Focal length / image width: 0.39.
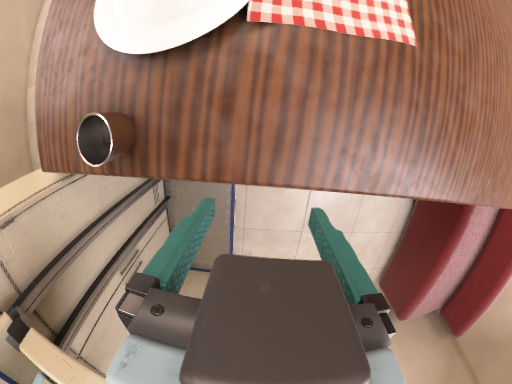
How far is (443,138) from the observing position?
9.12 inches

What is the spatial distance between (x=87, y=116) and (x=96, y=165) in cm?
6.2

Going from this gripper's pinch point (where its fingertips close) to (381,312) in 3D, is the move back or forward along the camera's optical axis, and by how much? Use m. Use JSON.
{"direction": "back", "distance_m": 0.106}

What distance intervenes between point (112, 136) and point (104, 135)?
3.20 inches

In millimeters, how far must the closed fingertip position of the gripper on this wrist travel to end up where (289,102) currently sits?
143

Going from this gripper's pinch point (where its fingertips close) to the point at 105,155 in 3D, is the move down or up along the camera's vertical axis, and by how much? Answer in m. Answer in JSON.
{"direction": "up", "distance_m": 0.068}

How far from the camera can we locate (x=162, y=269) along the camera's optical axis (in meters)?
0.079

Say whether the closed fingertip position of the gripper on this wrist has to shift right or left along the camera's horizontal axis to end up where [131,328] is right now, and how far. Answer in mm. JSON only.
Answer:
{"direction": "left", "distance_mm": 42}

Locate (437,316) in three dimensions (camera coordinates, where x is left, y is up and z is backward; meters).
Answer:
(-1.844, -1.265, -1.135)

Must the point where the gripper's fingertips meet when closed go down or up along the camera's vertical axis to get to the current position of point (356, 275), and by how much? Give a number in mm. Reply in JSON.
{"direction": "down", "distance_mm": 25}

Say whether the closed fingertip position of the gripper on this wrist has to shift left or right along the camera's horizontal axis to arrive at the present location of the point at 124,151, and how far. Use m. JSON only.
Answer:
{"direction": "left", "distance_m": 0.181}

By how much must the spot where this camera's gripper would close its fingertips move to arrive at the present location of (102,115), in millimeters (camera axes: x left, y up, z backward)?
(182, 105, -3)

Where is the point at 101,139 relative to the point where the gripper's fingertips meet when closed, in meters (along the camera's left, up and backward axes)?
(0.231, 0.093, -0.055)

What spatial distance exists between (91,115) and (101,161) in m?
0.062

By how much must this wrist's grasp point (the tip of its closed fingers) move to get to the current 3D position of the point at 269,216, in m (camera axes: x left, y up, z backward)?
(-0.072, -0.124, -0.970)

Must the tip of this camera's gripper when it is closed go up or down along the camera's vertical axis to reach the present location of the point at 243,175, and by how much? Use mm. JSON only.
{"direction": "up", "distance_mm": 38}

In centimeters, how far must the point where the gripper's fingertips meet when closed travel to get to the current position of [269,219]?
99.1

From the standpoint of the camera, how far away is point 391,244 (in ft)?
4.089

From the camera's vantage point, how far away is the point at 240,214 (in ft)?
3.717

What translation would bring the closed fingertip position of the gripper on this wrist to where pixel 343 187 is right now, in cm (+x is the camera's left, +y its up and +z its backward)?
(-11.9, 2.3, -9.9)
